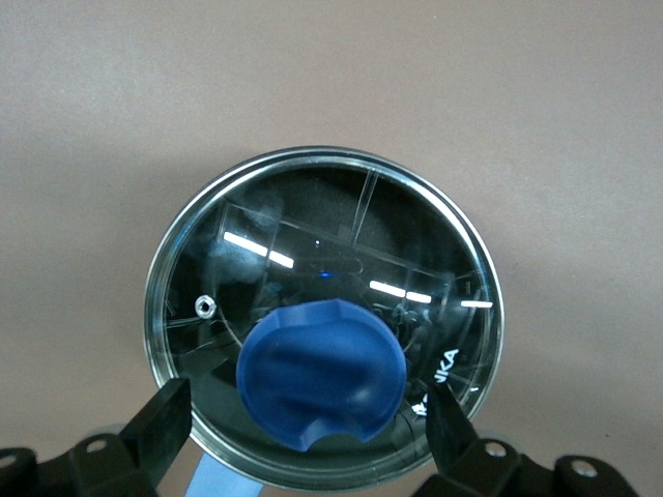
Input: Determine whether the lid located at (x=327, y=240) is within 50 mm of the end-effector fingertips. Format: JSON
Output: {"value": false}
